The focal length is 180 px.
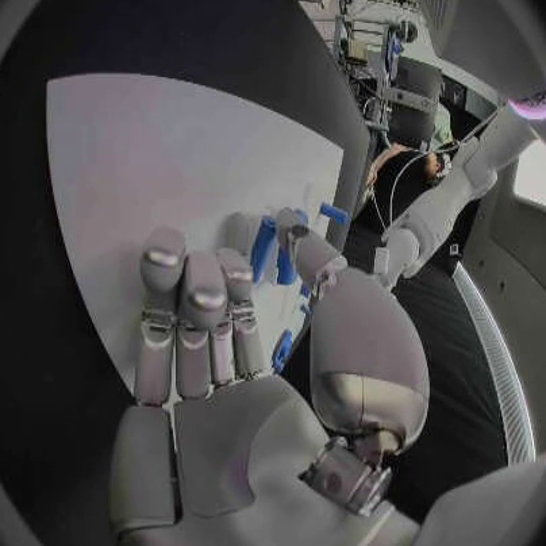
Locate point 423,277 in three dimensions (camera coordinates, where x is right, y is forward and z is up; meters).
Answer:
(1.740, 1.703, -0.046)

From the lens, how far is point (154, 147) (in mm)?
68

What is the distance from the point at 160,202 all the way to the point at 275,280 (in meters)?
0.164

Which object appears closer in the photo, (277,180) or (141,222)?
(141,222)

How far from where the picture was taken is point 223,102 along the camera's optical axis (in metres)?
0.090

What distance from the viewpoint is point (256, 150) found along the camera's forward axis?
12.7cm

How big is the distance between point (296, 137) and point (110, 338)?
203 mm

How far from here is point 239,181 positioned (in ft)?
0.407

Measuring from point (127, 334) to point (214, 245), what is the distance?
73mm

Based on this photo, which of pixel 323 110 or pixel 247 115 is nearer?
pixel 247 115

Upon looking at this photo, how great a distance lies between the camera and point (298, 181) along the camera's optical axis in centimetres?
19.5

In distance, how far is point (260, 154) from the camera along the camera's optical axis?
132mm

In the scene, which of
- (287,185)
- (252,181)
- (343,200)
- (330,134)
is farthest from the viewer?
(343,200)

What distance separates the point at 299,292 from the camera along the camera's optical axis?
0.344 m

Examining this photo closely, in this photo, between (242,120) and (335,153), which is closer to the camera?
(242,120)

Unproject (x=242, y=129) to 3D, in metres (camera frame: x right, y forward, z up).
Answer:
(-0.020, 0.109, 0.079)

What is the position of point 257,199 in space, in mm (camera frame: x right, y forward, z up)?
(-13, 147, 49)

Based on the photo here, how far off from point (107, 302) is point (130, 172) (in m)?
0.052

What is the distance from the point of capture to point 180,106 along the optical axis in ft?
0.230

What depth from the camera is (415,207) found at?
1.235 feet

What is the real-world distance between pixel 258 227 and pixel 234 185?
1.80 inches

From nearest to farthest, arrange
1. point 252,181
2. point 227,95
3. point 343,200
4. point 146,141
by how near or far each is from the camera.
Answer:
point 146,141, point 227,95, point 252,181, point 343,200

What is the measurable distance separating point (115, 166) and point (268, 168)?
0.380 feet
